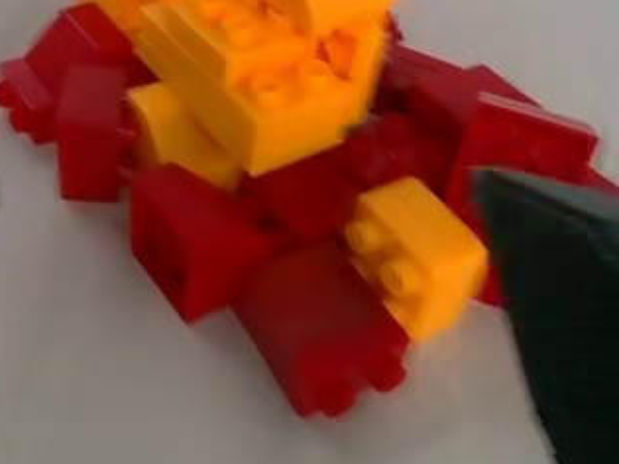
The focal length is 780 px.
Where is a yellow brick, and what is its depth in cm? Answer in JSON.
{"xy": [413, 248], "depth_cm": 19.2}
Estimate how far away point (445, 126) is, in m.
0.229
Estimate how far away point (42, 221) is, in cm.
24.3
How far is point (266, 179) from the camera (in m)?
0.216
